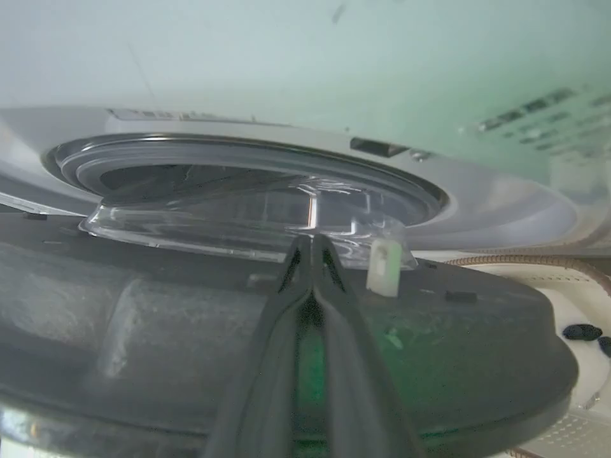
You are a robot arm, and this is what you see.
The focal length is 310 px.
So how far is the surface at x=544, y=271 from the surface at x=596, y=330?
8.4 cm
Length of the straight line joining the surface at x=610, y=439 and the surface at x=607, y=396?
4.8 cm
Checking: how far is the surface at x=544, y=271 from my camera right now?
38.0 cm
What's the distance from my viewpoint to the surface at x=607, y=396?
35.5 cm
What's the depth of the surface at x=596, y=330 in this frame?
35.3 cm
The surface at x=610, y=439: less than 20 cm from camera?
no
